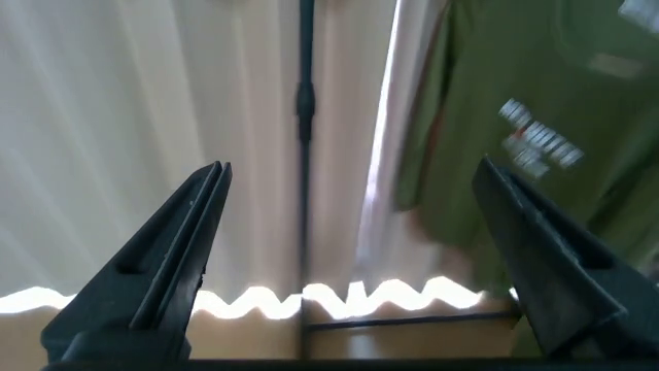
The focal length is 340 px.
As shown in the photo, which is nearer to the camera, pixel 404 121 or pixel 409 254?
pixel 404 121

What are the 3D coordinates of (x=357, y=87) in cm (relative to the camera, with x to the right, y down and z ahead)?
(6.9, -20.2, 70.5)

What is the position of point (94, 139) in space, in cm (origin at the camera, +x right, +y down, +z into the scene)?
(-50.8, -9.8, 74.6)

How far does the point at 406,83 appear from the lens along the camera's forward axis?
68.2cm

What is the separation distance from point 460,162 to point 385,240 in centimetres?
38.7

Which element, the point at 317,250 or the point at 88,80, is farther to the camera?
the point at 317,250

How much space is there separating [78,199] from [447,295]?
1.167m

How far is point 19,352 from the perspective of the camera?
1053 millimetres

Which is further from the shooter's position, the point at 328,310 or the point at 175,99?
the point at 328,310

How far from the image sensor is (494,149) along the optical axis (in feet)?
2.100

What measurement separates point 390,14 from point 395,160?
1.088ft

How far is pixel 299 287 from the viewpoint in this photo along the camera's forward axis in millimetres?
1172

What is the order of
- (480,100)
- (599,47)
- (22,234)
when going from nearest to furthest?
(599,47), (480,100), (22,234)

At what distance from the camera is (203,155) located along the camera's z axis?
0.760 m

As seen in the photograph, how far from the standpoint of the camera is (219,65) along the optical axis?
0.665 m

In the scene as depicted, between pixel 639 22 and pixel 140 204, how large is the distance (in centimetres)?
102.3

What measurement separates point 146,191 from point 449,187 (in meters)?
0.739

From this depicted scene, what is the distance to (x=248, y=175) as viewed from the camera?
84.8cm

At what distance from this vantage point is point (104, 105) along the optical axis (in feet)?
2.304

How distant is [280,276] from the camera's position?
1073 mm

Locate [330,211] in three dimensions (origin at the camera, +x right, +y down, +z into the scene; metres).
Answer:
(0.015, 0.077, 0.957)

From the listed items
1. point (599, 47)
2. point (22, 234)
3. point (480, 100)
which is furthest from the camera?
point (22, 234)

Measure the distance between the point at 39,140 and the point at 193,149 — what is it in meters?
0.338
